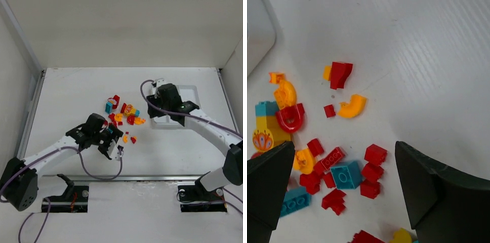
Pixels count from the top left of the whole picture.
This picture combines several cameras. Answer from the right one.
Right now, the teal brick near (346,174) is 11.1 cm from the gripper tips.
